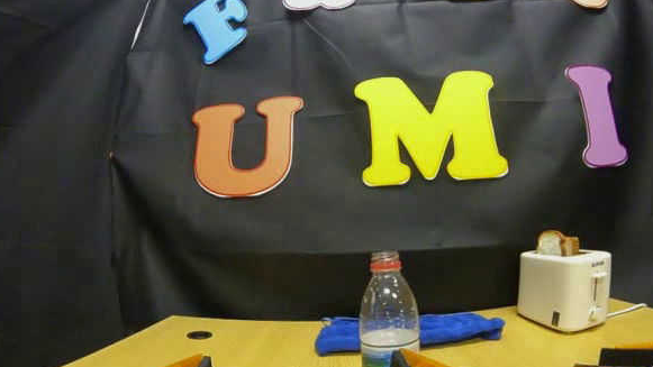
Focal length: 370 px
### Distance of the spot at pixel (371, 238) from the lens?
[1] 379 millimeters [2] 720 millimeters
[2]

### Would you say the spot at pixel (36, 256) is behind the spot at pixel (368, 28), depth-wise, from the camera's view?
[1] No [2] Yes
[1]

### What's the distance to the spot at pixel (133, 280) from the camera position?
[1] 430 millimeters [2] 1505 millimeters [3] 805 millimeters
[3]

